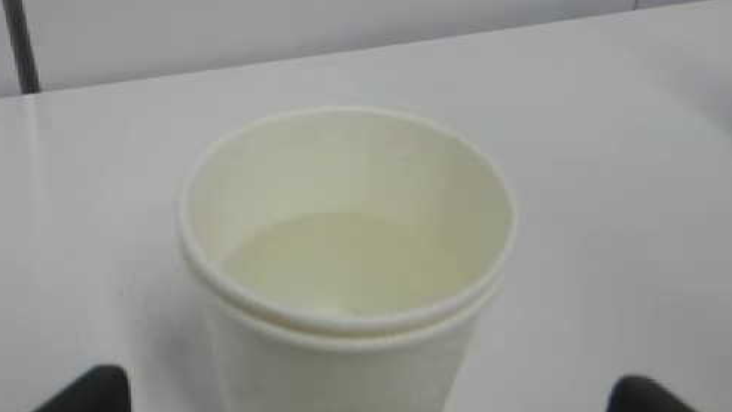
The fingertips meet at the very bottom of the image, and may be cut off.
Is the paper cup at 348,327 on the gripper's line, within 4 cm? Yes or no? yes
